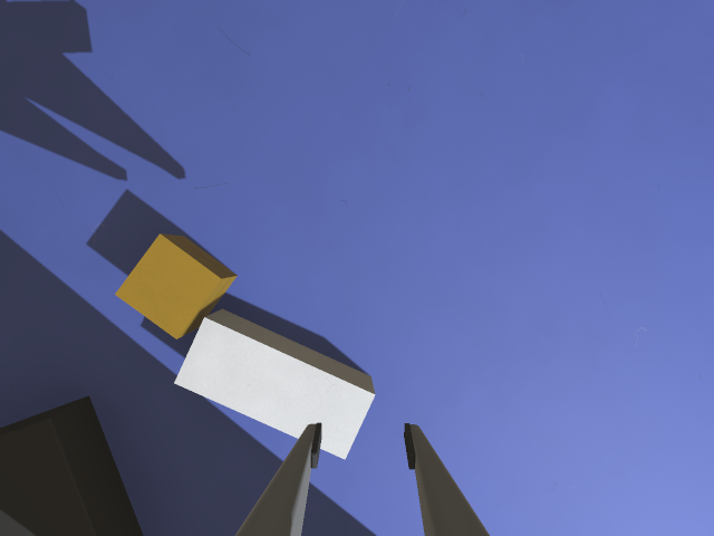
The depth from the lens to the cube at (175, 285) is 22 cm.
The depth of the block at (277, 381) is 23 cm.
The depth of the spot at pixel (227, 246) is 26 cm.
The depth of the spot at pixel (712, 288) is 27 cm.
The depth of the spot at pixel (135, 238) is 26 cm.
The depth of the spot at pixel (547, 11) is 26 cm.
